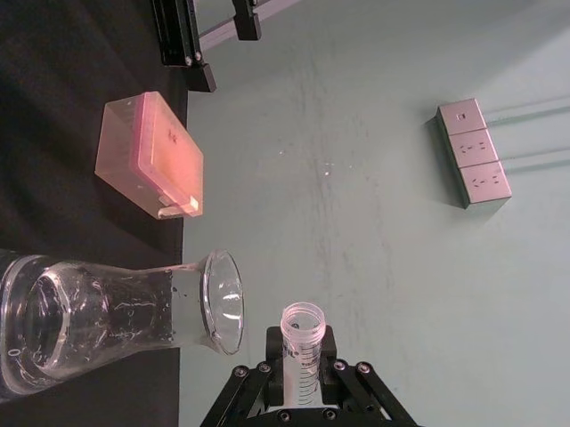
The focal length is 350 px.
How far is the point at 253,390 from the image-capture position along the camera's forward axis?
0.398 feet

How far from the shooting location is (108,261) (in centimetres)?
30.7

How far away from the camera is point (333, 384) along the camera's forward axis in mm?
134

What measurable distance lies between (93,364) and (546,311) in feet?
2.54

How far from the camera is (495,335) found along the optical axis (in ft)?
2.14

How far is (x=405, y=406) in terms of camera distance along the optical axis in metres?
0.64

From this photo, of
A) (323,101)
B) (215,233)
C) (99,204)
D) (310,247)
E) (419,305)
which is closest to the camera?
(99,204)

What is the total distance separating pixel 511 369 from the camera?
24.78 inches

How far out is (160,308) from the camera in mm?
138

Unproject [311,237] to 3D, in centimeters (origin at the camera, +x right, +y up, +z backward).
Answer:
(6.2, -5.4, -79.0)

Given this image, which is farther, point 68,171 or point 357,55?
point 357,55

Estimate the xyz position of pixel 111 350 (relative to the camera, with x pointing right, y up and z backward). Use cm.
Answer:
(-7.1, -5.6, -14.4)

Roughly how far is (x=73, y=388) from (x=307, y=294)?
1.767 feet

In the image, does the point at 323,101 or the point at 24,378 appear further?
the point at 323,101

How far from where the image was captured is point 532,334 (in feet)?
2.11

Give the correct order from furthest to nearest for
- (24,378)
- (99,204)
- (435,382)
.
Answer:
(435,382) → (99,204) → (24,378)

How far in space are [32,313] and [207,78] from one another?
16.6 cm

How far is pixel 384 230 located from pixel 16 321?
28.03 inches

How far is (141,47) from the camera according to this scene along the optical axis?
0.42 m

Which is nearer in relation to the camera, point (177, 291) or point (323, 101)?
point (177, 291)

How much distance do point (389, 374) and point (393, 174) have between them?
42.5 cm

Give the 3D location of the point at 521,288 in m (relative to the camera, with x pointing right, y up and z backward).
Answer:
(0.461, -0.145, -0.674)

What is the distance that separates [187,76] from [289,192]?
61.8 centimetres
